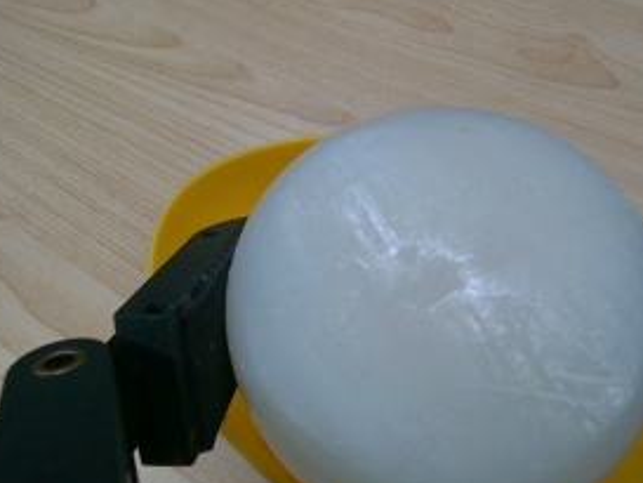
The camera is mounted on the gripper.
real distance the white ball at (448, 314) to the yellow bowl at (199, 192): 2.6 inches
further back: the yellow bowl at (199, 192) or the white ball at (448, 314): the yellow bowl
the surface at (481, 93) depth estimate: 7.3 inches
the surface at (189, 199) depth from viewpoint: 4.3 inches
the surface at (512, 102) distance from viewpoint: 7.1 inches
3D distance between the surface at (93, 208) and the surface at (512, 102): 6.1 inches
